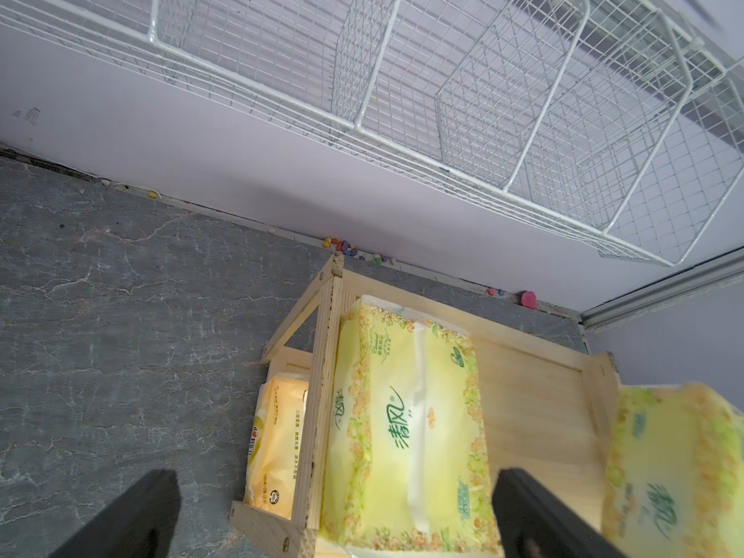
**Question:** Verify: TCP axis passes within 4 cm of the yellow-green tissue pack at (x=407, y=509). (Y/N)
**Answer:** N.

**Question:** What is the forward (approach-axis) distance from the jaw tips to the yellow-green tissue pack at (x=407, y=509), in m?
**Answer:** 0.048

